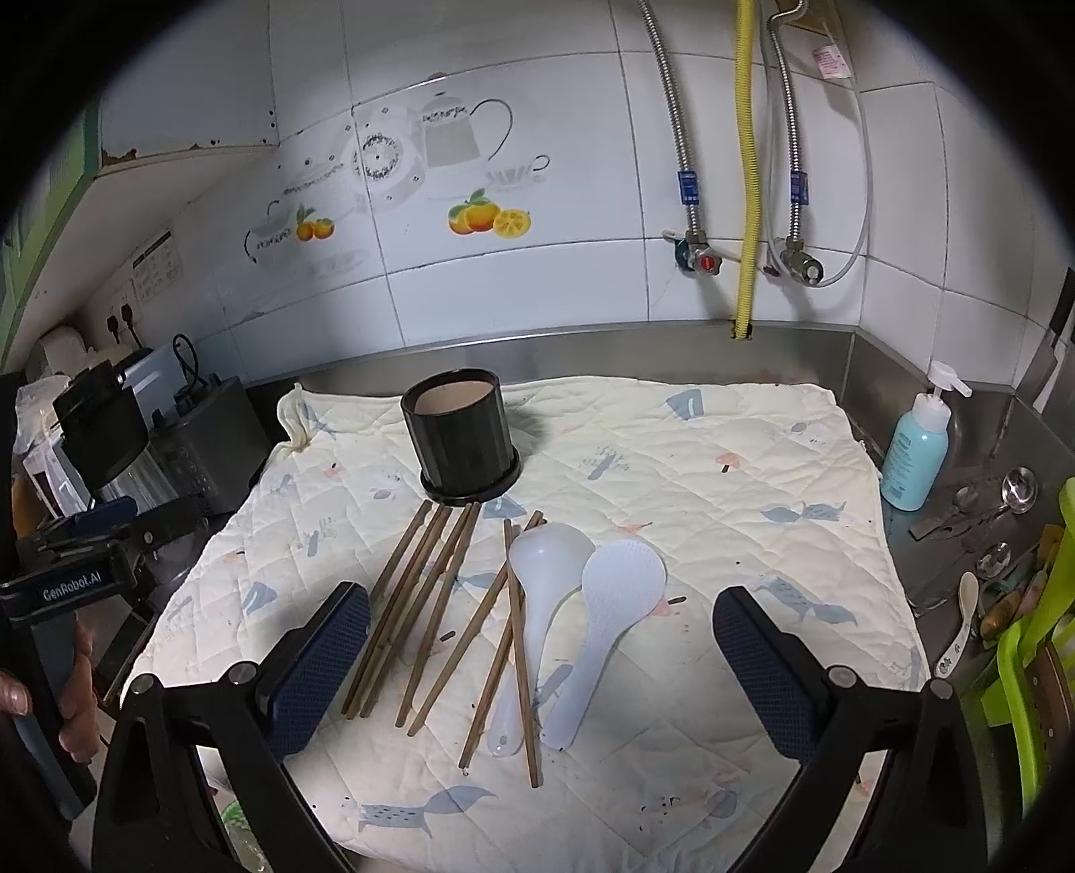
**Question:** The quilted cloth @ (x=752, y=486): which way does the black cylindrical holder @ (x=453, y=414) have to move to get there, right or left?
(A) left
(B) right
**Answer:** B

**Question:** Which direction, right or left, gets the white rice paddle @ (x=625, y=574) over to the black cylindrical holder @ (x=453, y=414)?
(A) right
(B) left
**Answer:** B

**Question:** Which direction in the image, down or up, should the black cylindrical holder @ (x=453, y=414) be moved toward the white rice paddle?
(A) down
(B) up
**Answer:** A

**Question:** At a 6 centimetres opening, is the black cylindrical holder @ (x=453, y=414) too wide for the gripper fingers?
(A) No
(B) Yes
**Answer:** B

